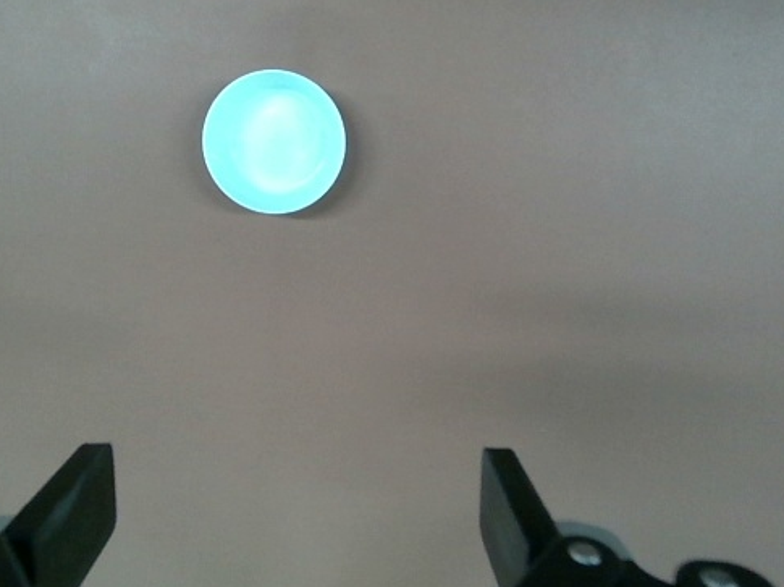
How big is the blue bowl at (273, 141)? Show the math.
True span ≈ 12.2 cm
Edges: (274, 70), (274, 214)
Span in the image = 214 − 70 = 144 px
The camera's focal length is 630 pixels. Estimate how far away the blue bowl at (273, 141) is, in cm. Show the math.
Distance from the camera = focal length × true span ÷ span in the image = 630 × 12.2 ÷ 144 = 53.4 cm
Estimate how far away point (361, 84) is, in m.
0.557
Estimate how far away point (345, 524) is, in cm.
62.7
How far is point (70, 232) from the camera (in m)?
0.584
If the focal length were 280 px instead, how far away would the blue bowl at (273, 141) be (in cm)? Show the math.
Distance from the camera = focal length × true span ÷ span in the image = 280 × 12.2 ÷ 144 = 23.7 cm
